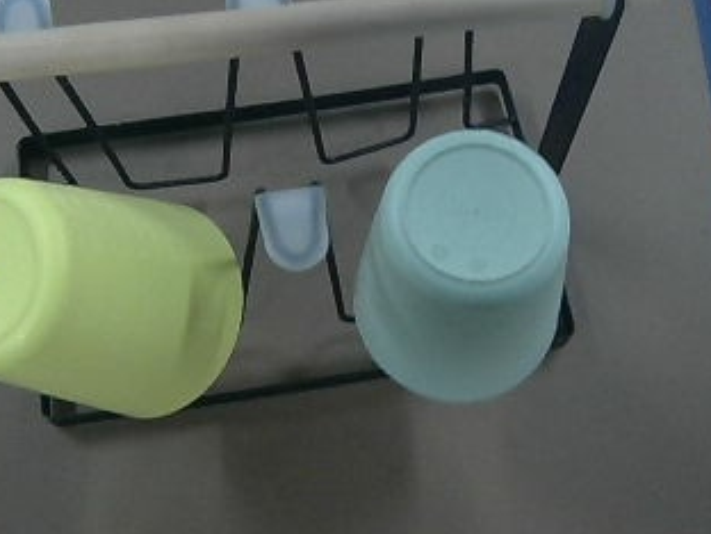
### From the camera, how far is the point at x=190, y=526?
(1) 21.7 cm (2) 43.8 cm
2

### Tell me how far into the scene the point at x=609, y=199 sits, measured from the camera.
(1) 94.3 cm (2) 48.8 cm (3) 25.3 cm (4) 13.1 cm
2

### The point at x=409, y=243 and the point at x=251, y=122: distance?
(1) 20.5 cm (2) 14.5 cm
1

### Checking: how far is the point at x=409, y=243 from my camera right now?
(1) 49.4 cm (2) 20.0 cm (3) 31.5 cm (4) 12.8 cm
3

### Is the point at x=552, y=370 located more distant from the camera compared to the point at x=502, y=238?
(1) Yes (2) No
1

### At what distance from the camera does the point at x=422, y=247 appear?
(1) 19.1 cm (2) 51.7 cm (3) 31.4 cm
3

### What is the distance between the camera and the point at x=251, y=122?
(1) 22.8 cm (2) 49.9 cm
2

